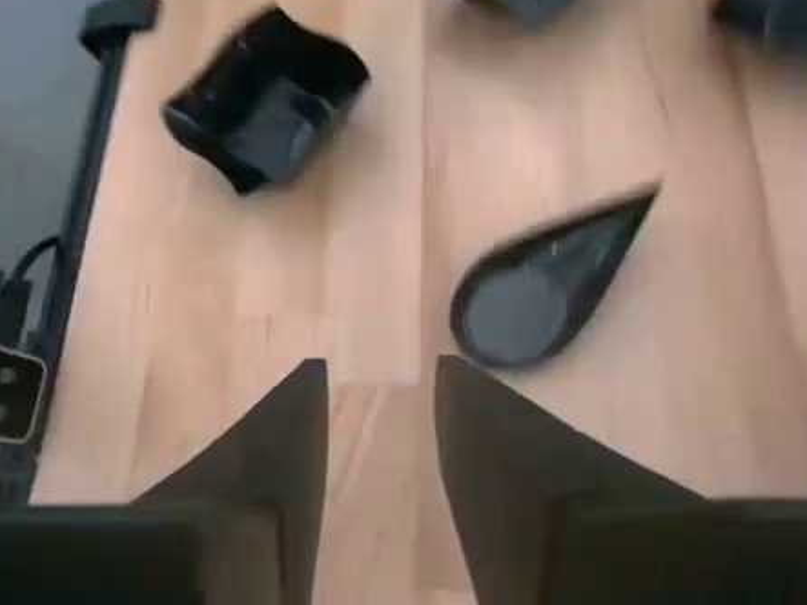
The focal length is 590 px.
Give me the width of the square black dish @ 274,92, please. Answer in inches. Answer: Best guess: 3.3 in.
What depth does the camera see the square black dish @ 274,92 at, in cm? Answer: I'd say 29.2 cm.
